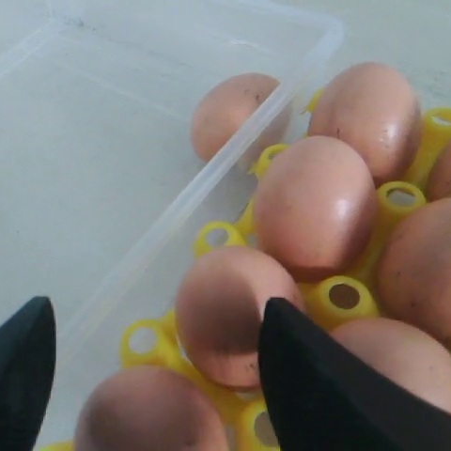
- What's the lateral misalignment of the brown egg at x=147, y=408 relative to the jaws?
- 0.3cm to the left.
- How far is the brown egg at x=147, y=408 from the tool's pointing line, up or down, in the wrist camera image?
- 1.9cm down.
